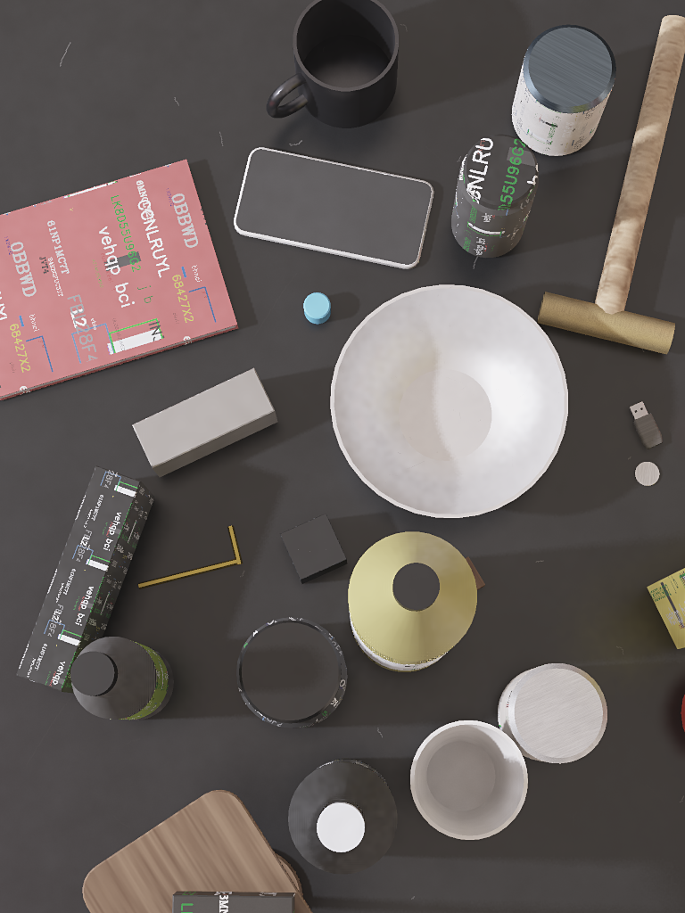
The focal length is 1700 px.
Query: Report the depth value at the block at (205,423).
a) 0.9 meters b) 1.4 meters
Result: b
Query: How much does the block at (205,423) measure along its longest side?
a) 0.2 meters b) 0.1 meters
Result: b
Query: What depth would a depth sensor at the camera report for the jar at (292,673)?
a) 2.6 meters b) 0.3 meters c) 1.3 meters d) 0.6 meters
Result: c
